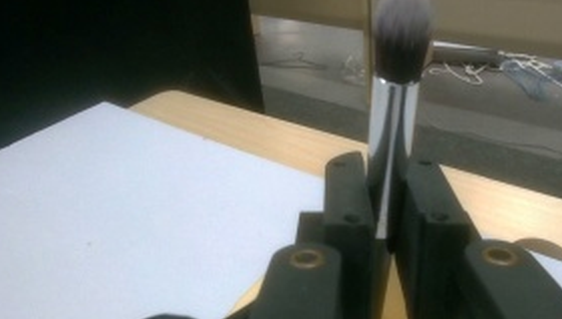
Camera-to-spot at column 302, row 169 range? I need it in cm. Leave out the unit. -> 44.5
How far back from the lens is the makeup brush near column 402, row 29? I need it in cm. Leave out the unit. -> 6.6
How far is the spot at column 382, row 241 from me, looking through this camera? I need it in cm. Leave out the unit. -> 8.8
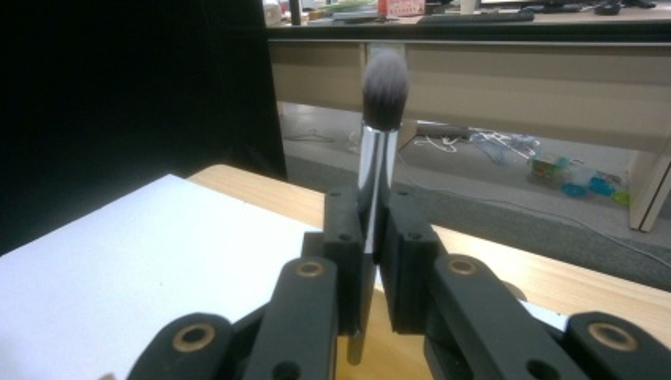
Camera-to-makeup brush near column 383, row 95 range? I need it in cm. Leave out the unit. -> 7.1
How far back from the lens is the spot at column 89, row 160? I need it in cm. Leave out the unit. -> 93.5
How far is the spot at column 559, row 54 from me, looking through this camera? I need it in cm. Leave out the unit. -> 116.0
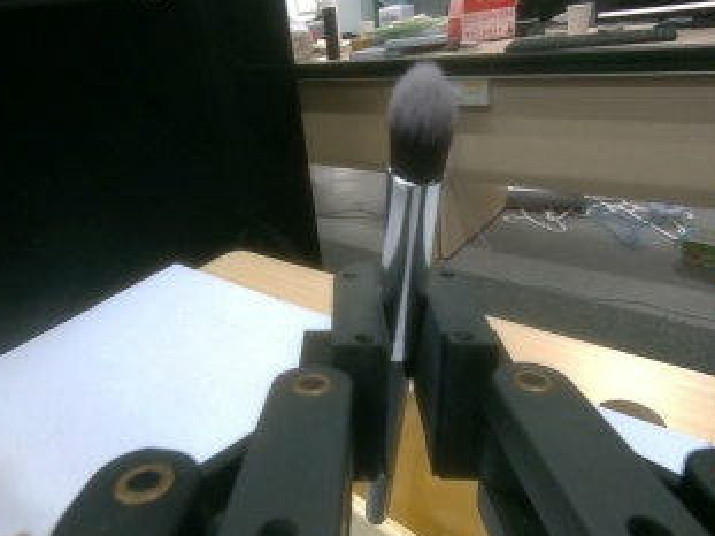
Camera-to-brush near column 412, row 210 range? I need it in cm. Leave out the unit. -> 7.9
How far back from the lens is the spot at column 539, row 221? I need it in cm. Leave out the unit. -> 204.8
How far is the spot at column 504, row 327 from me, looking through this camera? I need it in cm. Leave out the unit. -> 49.6
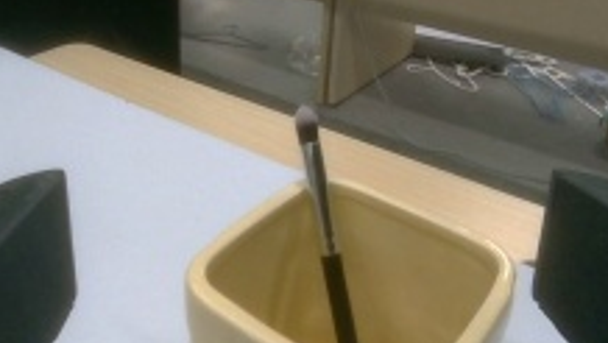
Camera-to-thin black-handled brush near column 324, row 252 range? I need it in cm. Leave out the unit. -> 22.0
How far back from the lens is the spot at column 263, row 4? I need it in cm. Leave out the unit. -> 236.4
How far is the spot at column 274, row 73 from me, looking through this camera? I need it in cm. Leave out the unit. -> 197.1
